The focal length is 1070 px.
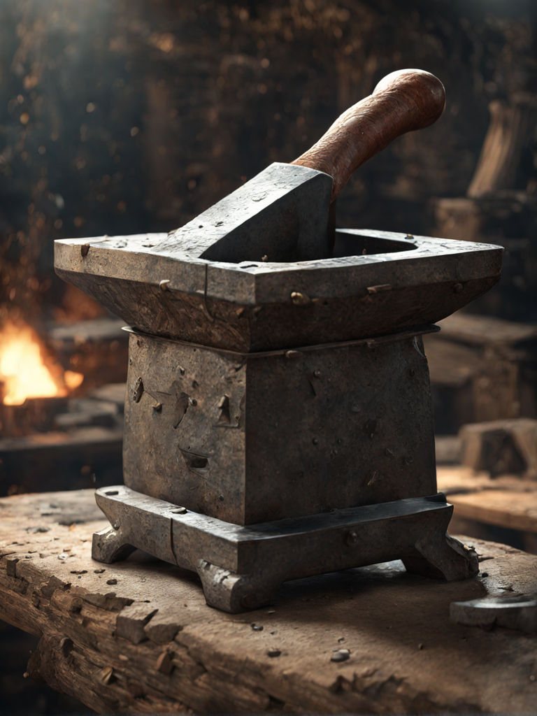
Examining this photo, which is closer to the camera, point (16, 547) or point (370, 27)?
point (16, 547)

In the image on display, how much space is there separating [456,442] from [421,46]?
154 inches

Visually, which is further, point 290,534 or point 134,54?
point 134,54

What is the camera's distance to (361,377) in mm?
3398

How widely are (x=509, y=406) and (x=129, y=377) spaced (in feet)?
18.7

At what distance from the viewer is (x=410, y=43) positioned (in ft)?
32.9

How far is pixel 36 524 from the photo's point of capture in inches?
171

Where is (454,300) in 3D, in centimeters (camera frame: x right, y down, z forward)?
(60, -19, 349)

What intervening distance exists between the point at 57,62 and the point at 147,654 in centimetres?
715

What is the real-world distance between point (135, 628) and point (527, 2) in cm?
837

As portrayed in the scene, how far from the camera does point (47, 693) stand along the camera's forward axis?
5641 millimetres

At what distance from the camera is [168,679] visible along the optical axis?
313 cm

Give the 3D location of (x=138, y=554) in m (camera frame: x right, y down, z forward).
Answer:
(-0.46, 0.69, 3.76)

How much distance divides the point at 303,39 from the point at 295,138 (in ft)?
3.05

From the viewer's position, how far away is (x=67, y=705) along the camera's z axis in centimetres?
547

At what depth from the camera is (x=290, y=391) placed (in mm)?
3258

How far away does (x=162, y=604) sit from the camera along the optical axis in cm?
330

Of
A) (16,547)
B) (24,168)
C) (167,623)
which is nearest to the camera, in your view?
(167,623)

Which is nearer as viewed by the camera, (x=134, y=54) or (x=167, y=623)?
(x=167, y=623)

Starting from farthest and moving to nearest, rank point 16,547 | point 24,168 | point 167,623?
1. point 24,168
2. point 16,547
3. point 167,623

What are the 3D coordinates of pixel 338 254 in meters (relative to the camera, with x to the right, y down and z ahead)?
(0.25, -0.37, 3.83)

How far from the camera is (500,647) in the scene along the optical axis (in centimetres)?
301

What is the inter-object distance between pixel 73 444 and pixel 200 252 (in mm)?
4503
